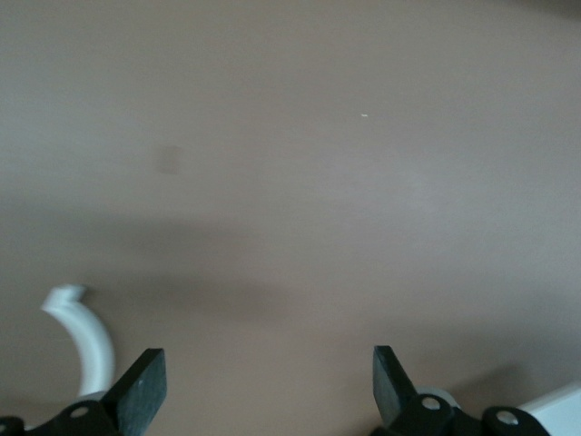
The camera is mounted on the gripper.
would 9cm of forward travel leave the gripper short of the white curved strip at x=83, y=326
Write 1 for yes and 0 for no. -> 1
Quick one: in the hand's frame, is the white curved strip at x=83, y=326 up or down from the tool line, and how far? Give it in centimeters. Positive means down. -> 6.4
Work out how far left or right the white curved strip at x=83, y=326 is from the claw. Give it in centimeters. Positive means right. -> -20.8
